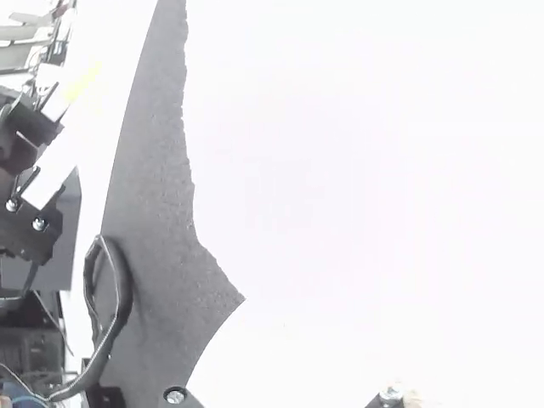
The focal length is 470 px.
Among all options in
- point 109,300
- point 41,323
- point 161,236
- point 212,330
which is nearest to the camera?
point 212,330

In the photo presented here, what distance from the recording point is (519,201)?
10.4cm

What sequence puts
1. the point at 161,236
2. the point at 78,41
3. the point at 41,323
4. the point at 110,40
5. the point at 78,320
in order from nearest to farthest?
1. the point at 161,236
2. the point at 110,40
3. the point at 78,320
4. the point at 41,323
5. the point at 78,41

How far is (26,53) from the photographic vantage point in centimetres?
215.3

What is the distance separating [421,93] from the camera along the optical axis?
0.439 ft

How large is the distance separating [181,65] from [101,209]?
306 mm

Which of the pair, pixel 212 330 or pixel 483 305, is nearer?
pixel 483 305

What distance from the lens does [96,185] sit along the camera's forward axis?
1.933 feet

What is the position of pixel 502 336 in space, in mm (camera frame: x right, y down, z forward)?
(58, 32, 105)

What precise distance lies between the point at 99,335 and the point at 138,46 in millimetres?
353

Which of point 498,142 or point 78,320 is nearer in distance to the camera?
point 498,142

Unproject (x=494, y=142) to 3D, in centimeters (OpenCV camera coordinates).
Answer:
(5.7, -1.9, 11.2)

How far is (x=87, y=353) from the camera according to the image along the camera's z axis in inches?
25.93

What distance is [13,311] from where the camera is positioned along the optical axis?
2.869 feet

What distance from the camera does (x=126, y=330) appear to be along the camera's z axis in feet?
1.33

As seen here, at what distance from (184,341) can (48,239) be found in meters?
0.11

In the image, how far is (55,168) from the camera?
211mm

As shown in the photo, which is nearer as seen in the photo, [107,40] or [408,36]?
[408,36]

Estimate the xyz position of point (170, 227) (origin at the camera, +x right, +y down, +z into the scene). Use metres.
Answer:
(-0.073, 0.010, 0.312)

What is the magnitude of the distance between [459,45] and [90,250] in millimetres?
441

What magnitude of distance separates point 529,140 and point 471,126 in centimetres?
2.0

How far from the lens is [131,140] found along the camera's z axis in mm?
413

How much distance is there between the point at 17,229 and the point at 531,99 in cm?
24.0
